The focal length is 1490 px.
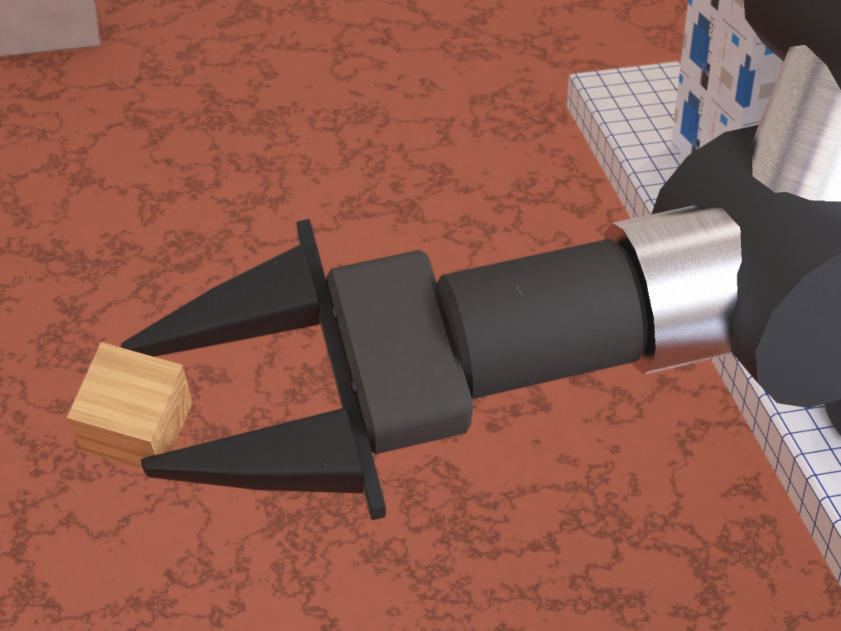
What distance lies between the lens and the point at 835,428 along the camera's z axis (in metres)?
0.784

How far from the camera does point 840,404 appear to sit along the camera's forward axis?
2.539 feet

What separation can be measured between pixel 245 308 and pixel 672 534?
136.0 centimetres

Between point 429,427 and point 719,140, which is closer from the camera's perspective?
point 429,427

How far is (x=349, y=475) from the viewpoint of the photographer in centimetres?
57.0

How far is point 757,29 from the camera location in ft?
2.103

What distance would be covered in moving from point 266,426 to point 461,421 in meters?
1.467

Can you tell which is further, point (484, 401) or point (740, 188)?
point (484, 401)

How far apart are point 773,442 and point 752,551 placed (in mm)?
1099

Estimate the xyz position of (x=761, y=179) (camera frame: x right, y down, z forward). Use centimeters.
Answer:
(13.9, -5.5, 60.7)

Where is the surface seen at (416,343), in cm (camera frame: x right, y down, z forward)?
(-0.1, 1.1, 59.2)

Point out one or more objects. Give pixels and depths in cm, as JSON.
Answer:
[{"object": "block", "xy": [130, 406], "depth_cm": 57.4}]

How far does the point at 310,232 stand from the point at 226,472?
0.369 feet

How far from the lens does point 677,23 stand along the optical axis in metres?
2.912

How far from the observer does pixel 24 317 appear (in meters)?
2.216

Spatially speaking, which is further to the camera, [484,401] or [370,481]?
[484,401]

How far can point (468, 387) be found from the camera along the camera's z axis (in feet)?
1.955

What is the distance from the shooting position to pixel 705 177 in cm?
62.3
